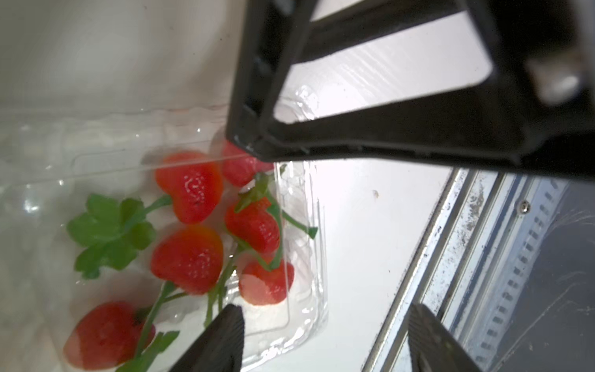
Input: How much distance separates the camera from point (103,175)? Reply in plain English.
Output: From the lens, point (103,175) is about 109 mm away.
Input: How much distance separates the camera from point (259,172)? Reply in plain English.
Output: From the lens, point (259,172) is about 122 mm away.
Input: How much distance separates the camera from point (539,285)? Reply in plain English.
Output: From the lens, point (539,285) is about 223 mm away.
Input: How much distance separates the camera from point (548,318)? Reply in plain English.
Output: From the lens, point (548,318) is about 238 mm away.
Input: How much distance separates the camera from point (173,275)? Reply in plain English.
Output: From the lens, point (173,275) is about 115 mm away.
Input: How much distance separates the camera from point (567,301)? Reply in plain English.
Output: From the lens, point (567,301) is about 246 mm away.
